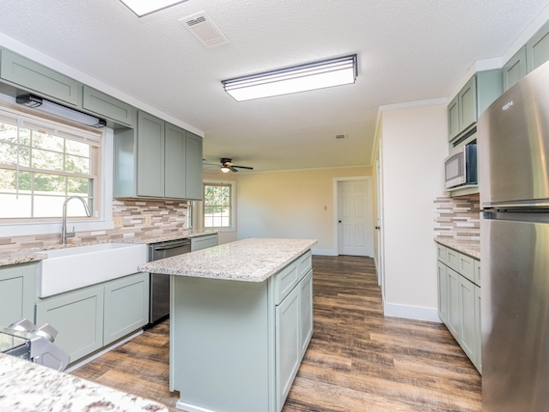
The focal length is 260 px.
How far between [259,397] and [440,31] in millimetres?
2539

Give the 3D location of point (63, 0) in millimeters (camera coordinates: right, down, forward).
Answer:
(-1205, -1173, 1466)

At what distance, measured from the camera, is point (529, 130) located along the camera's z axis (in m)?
0.94

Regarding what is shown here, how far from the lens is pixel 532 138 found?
36.4 inches

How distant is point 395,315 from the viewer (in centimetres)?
284

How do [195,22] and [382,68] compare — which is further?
[382,68]

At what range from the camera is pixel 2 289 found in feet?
5.04

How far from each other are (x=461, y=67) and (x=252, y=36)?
1.75 metres

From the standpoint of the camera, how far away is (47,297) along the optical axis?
1740mm

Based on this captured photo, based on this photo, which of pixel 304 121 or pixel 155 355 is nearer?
pixel 155 355

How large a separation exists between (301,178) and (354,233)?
6.43ft

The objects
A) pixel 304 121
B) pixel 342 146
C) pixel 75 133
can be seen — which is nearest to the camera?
pixel 75 133

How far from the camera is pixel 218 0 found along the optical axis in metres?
1.47

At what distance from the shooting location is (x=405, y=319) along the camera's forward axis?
2.76 meters

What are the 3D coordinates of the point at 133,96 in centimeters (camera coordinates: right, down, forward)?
(-146, -114, 266)

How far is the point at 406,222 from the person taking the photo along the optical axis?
2.83 meters

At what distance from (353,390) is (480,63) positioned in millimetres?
2636

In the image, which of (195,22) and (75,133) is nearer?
(195,22)

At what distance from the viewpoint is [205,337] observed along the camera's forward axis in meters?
1.49

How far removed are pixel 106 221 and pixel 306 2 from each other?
2654mm

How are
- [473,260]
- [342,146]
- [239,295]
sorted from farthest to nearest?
[342,146], [473,260], [239,295]

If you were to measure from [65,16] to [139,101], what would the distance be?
120cm

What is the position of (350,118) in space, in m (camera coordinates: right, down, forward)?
(0.97, -1.11, 3.24)
